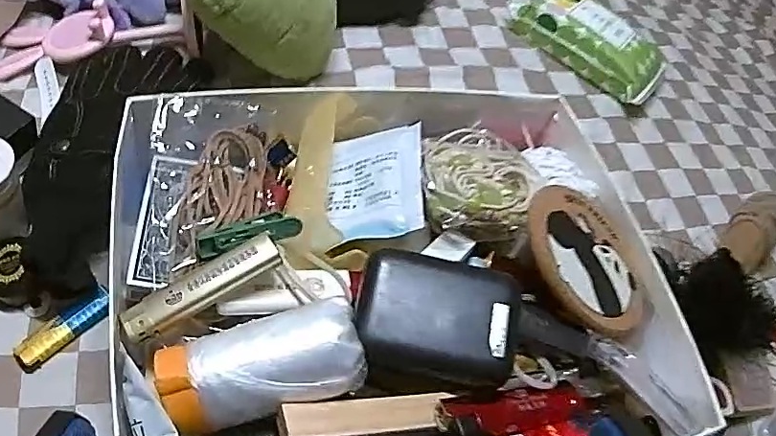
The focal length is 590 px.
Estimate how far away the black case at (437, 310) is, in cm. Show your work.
Physical size: about 6.0 cm
Endpoints: (426, 386), (445, 260)
Size in the image = sqrt((445 - 426)^2 + (386 - 260)^2) = 127 px
Distance = focal length * physical size / size in the image = 590 * 6.0 / 127 = 27.9 cm
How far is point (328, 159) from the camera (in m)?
0.316
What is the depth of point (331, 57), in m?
0.555
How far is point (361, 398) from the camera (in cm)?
26.2
